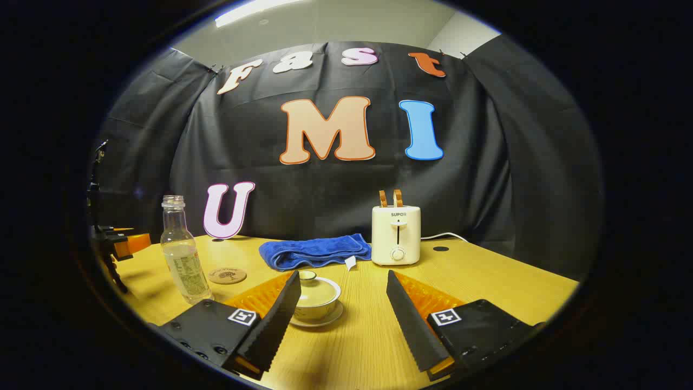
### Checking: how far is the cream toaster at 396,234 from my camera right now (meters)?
Approximately 0.431m.

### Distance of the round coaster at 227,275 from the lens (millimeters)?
It's 302mm away.

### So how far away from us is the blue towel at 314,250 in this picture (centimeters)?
Around 50.8cm.

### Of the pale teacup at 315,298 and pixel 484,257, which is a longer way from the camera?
Pixel 484,257 is more distant.

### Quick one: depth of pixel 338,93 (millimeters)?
Its depth is about 642mm.

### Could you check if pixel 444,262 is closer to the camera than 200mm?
Nope.

